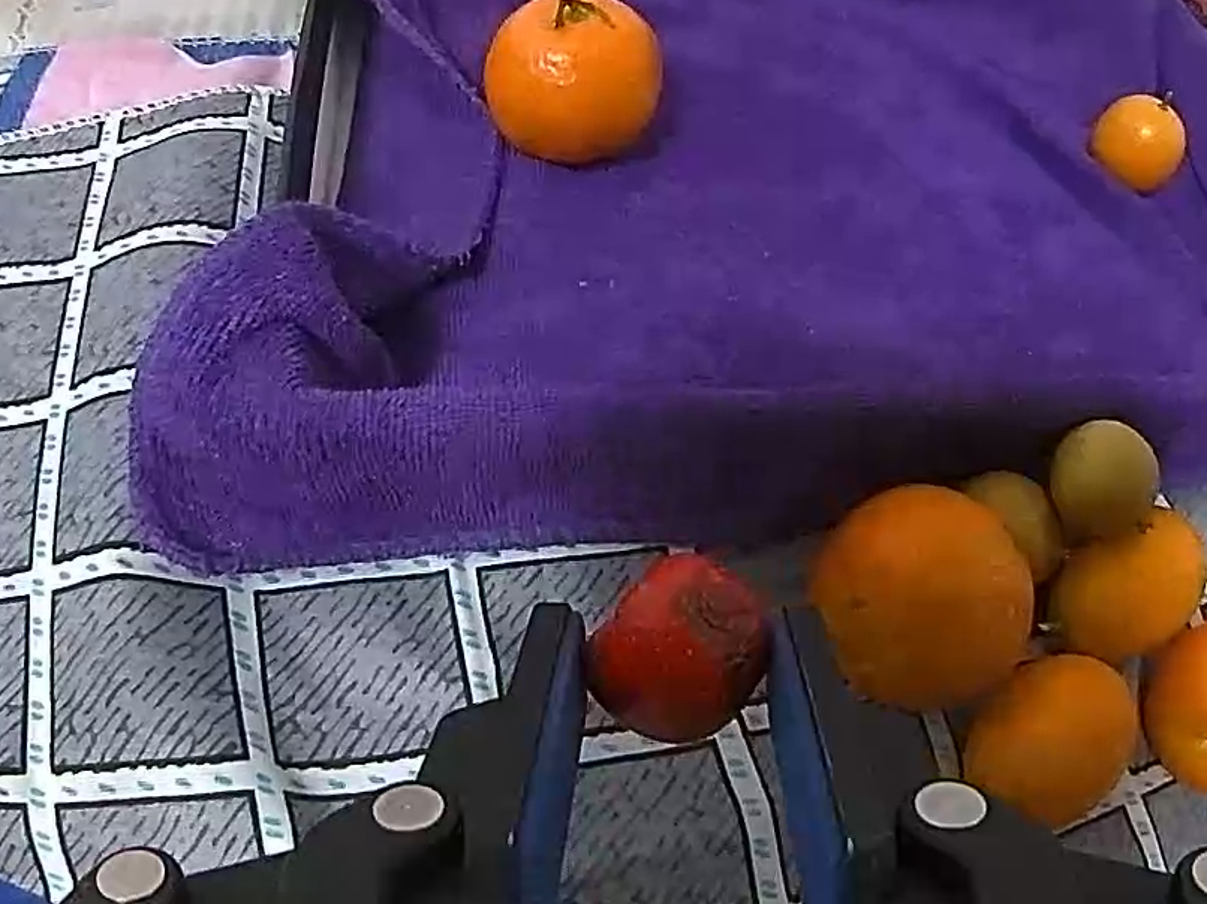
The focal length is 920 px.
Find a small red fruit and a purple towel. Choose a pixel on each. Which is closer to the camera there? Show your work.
Small red fruit: at (676, 659), depth ≈ 10.7 cm
Purple towel: at (858, 268), depth ≈ 22.5 cm
Compare the depths: 10.7 < 22.5
Closer to the camera: small red fruit
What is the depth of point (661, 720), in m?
0.111
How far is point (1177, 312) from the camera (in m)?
0.250
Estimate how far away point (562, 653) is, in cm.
10.5
